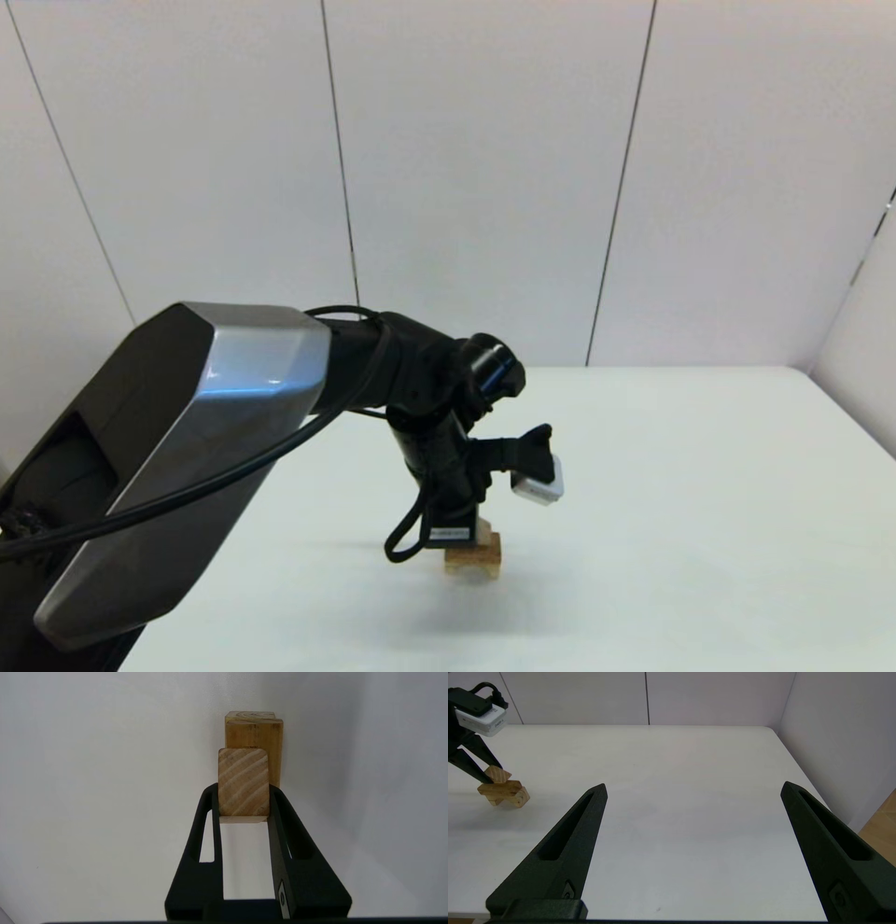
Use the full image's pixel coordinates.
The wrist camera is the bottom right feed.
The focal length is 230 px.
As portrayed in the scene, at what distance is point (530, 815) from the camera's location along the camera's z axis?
0.396m

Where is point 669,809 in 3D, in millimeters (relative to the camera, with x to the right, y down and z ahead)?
(-5, 18, 405)

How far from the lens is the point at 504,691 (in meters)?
0.641

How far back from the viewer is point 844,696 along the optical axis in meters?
0.421

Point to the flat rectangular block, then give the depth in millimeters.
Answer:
(500, 789), 391 millimeters

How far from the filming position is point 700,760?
535 mm

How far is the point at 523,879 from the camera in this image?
0.069 m

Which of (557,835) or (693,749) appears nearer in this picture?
(557,835)

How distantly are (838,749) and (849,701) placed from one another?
0.087 meters

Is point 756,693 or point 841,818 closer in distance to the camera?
point 841,818

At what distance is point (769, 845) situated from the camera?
342 mm

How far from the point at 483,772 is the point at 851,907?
476 millimetres

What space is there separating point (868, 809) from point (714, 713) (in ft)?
1.474

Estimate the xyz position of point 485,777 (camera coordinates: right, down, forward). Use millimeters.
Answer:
(-309, -37, 371)

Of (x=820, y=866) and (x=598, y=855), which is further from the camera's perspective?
(x=598, y=855)

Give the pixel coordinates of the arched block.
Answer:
(519, 798)

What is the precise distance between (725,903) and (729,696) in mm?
562

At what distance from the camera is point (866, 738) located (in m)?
0.371

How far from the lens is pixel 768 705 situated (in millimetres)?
651
